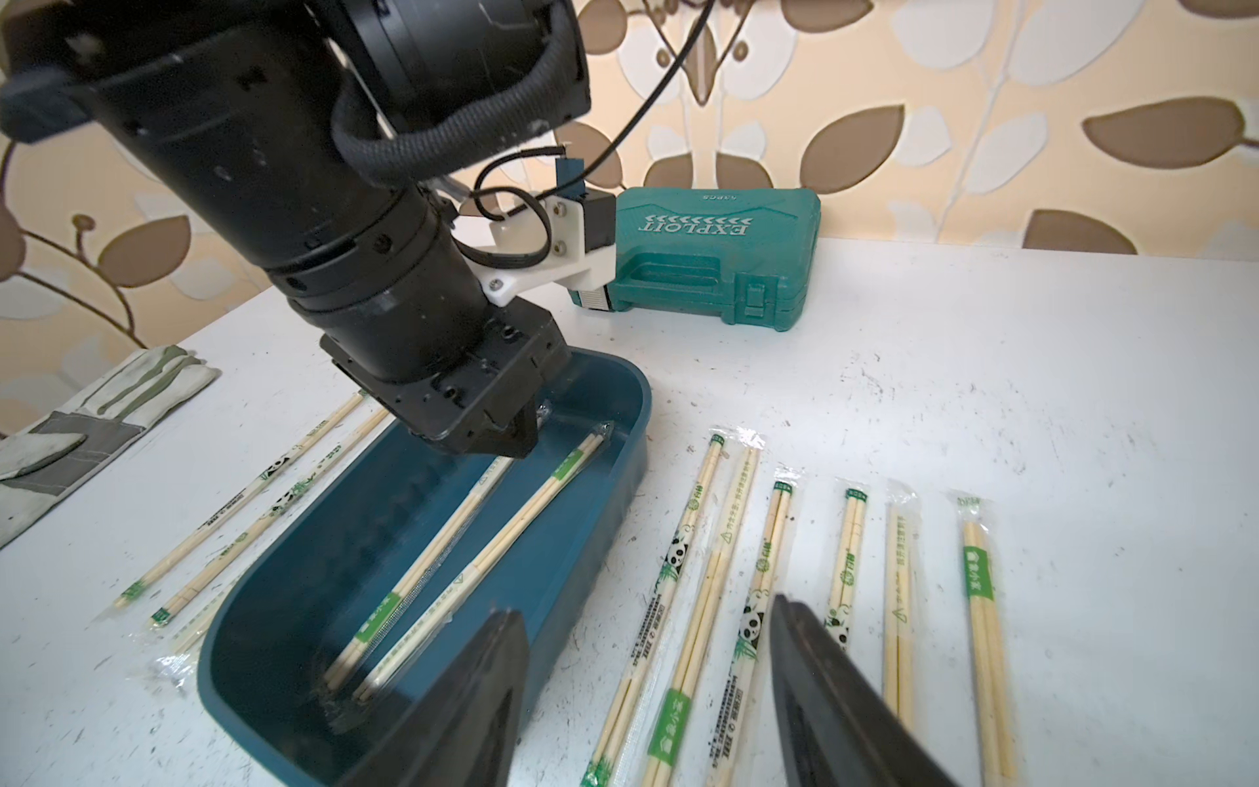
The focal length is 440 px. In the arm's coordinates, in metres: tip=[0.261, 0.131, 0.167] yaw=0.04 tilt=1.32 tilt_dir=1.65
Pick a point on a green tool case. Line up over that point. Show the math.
Green tool case: pixel (715, 252)
Where the gripper would land: below the picture
Offset right in the picture ~ 0.057 m
Offset up in the picture ~ 0.364 m
Picture right, in the arm's axes = (cos(yaw), sin(yaw)) = (cos(0.04), sin(0.04)) = (0.999, 0.040)
Picture up, in the arm's axes = (-sin(yaw), cos(yaw)) = (-0.040, 0.999)
Move = offset right * picture right + offset up * picture up = 0.057 * (0.999, 0.040) + 0.364 * (-0.040, 0.999) = (0.042, 0.366) m
Goal = tip + move = (0.261, 0.131) + (0.042, 0.366) = (0.303, 0.497) m
Length of the move = sqrt(0.042**2 + 0.366**2) = 0.368 m
Lined up to begin with (within 0.02 m)? 0.368 >= 0.02, so no
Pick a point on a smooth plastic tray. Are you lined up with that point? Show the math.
Smooth plastic tray: pixel (299, 605)
Where the gripper would land: below the picture
Offset right in the picture ~ -0.219 m
Offset up in the picture ~ 0.075 m
Picture right, in the arm's axes = (cos(yaw), sin(yaw)) = (cos(0.04), sin(0.04)) = (0.999, 0.040)
Picture up, in the arm's axes = (-sin(yaw), cos(yaw)) = (-0.040, 0.999)
Move = offset right * picture right + offset up * picture up = -0.219 * (0.999, 0.040) + 0.075 * (-0.040, 0.999) = (-0.222, 0.066) m
Goal = tip + move = (0.261, 0.131) + (-0.222, 0.066) = (0.039, 0.197) m
Length of the move = sqrt((-0.222)**2 + 0.066**2) = 0.232 m
Lined up (within 0.02 m)? 0.232 >= 0.02, so no
